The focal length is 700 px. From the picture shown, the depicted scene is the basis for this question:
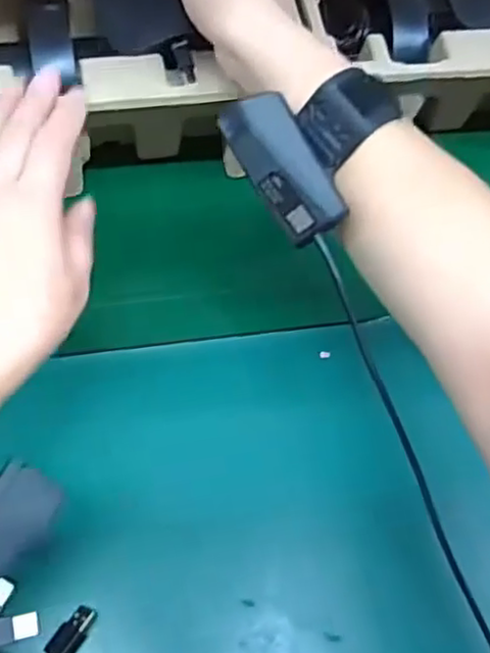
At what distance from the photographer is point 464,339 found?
1.013ft

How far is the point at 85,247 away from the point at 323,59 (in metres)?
0.149

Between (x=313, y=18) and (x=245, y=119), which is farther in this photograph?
(x=313, y=18)

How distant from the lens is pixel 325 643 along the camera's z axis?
0.394 m

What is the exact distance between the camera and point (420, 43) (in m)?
0.471

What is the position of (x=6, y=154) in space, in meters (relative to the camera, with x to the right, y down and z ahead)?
(-0.109, -0.078, 0.319)

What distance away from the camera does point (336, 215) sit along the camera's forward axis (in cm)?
32.7

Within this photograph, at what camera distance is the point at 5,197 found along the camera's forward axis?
307mm

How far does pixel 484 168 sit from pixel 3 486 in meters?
0.543

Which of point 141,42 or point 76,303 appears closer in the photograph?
point 76,303

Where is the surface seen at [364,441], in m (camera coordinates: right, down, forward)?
(0.079, 0.075, 0.455)

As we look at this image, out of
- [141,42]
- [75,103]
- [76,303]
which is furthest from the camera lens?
[141,42]

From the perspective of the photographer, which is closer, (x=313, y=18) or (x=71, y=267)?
(x=71, y=267)

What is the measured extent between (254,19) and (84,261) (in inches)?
6.02

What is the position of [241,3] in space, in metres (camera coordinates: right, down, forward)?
(-0.002, -0.166, 0.364)

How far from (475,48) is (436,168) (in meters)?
0.173

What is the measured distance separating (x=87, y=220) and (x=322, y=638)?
0.266m

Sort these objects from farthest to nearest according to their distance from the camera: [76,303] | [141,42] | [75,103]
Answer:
[141,42], [75,103], [76,303]

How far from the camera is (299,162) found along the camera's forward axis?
32.3 cm

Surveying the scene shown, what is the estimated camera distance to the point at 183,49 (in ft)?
1.386

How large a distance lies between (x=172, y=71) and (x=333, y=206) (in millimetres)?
167

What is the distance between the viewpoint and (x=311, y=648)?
0.392 meters

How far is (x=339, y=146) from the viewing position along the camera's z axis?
1.125 feet
